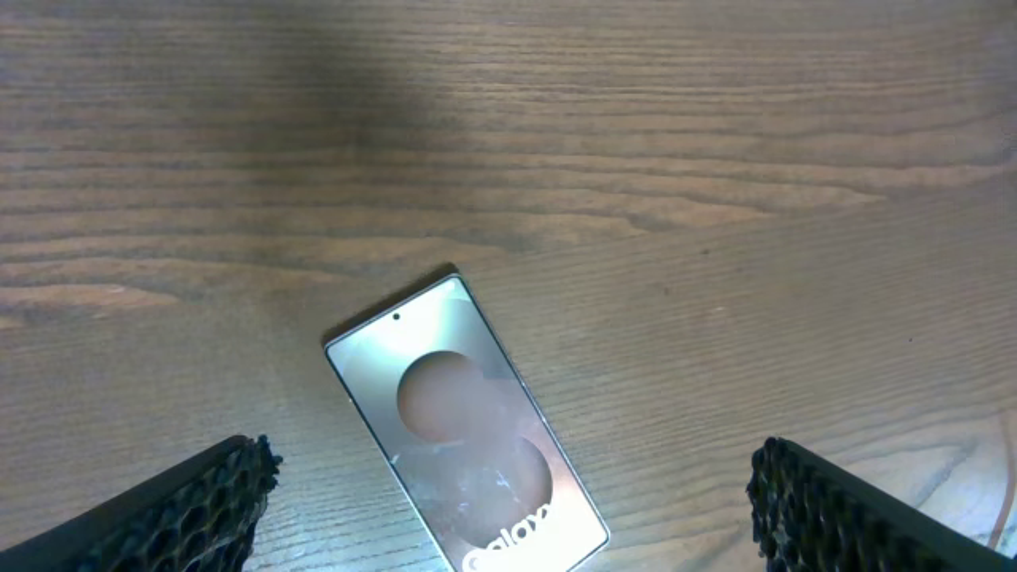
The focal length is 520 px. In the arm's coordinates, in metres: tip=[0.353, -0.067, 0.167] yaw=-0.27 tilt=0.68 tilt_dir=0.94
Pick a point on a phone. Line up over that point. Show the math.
Phone: pixel (436, 388)
Spot straight below the gripper: (416, 411)
Offset right in the picture ≈ 0.009 m
Offset up in the picture ≈ 0.011 m
Picture right, in the arm's axes = (cos(yaw), sin(yaw)) = (cos(-0.27), sin(-0.27)) = (0.964, -0.267)
Picture up, in the arm's axes = (-sin(yaw), cos(yaw)) = (0.267, 0.964)
Move = offset right × picture right + offset up × picture up = 0.009 × (0.964, -0.267) + 0.011 × (0.267, 0.964) = (0.012, 0.008) m
Target = tip + move = (0.353, -0.067) + (0.012, 0.008) = (0.365, -0.059) m
Length of the move = √(0.012² + 0.008²) = 0.014 m
Lined up already (within 0.02 m)? 0.014 < 0.02, so yes
